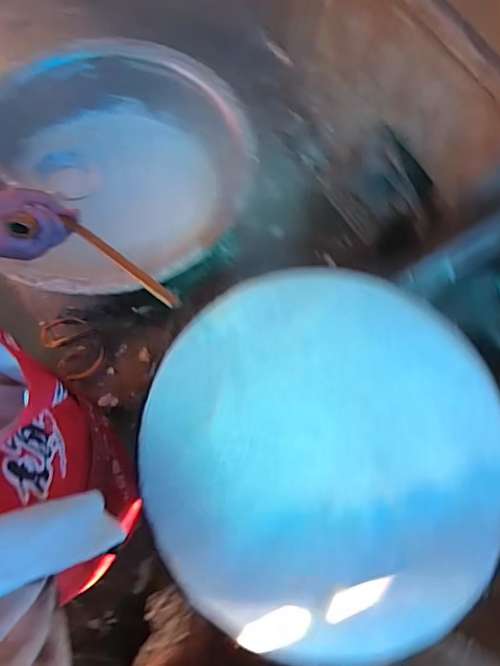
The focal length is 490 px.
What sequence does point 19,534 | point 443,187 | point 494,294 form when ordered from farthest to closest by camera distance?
point 443,187
point 494,294
point 19,534

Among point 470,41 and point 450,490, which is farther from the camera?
point 470,41

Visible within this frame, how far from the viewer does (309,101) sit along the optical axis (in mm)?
1631

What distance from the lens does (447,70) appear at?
43.53 inches

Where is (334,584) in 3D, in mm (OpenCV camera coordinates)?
(79, 238, 468)

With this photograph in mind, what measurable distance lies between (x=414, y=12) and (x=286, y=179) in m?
0.58

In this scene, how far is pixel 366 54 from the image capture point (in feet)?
4.23

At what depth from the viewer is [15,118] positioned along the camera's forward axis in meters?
0.93

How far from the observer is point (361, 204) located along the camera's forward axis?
1425 millimetres

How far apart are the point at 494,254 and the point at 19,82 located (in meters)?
0.92

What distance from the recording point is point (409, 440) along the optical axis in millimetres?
494

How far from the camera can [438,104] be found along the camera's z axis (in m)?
1.18

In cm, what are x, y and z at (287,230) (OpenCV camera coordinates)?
(11.4, -31.6, 149.8)

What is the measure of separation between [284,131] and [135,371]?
1069 mm

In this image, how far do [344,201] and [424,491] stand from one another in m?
1.13

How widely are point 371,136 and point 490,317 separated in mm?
645

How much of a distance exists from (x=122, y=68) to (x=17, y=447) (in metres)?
0.86

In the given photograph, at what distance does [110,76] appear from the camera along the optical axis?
0.96 metres

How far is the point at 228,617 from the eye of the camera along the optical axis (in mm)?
464

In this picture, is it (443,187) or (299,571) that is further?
(443,187)

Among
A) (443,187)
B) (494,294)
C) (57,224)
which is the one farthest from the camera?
(443,187)

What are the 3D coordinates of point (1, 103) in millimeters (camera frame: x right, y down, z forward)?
(-484, -447, 916)

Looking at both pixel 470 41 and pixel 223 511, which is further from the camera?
pixel 470 41
